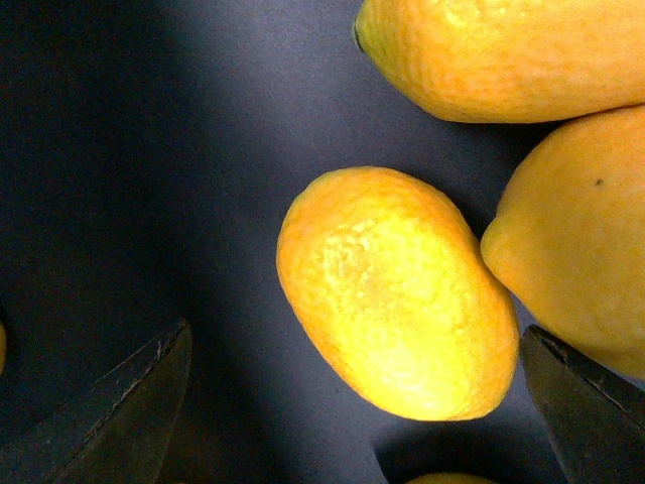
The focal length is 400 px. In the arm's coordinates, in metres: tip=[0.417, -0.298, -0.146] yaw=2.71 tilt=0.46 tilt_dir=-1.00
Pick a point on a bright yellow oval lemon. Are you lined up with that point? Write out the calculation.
Bright yellow oval lemon: pixel (398, 292)
Where the gripper would land: (355, 335)
Error right in the image ≈ 0.010 m
Error up in the image ≈ 0.012 m
Image right, in the arm's axes = (cos(yaw), sin(yaw)) = (cos(2.71), sin(2.71)) = (-0.908, 0.418)
Image up, in the arm's axes = (-sin(yaw), cos(yaw)) = (-0.418, -0.908)
Move = error right × image right + error up × image up = 0.010 × (-0.908, 0.418) + 0.012 × (-0.418, -0.908) = (-0.014, -0.007) m
New position = tip + move = (0.417, -0.298) + (-0.014, -0.007) = (0.403, -0.305) m
Length of the move = √((-0.014)² + (-0.007)²) = 0.016 m
Lined up (within 0.02 m)? 0.016 < 0.02, so yes
